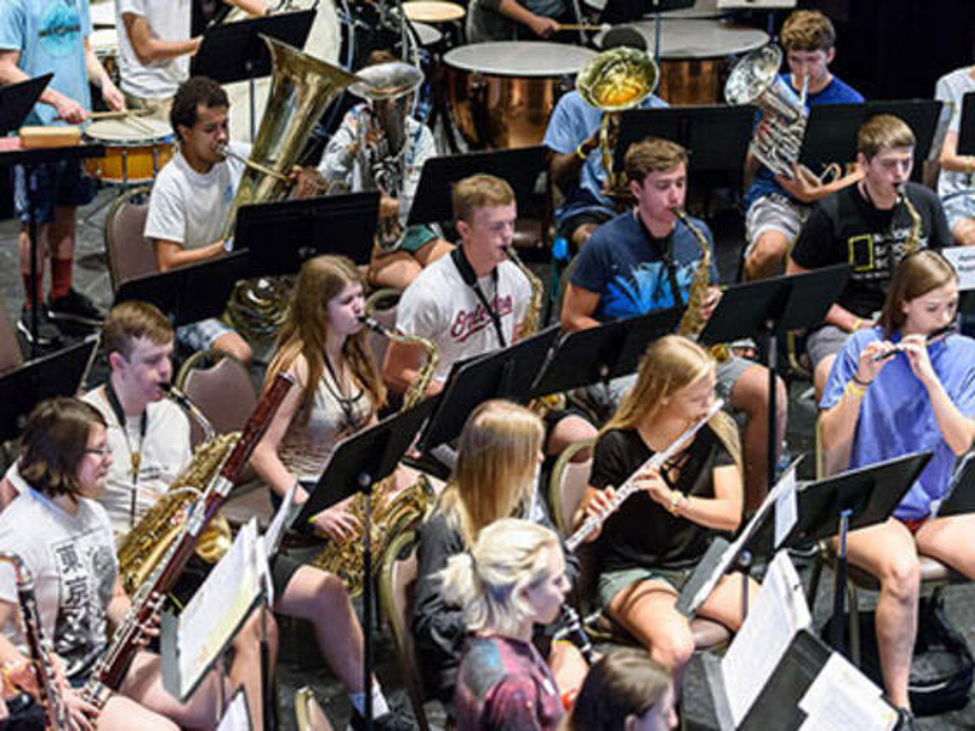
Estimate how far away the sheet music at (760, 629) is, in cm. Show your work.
Edges: (782, 550), (731, 730)
Physical span ≈ 42.3 cm
Span in pixels = √((782 − 731)² + (730 − 550)²) = 187 px
Focal length ≈ 3320 px
Depth = focal length × physical span / span in pixels = 3320 × 42.3 / 187 = 751.0 cm
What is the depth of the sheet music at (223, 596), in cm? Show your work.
Edges: (254, 519), (181, 693)
Physical span ≈ 37.8 cm
Span in pixels = √((254 − 181)² + (693 − 519)²) = 189 px
Depth = focal length × physical span / span in pixels = 3320 × 37.8 / 189 = 664.0 cm
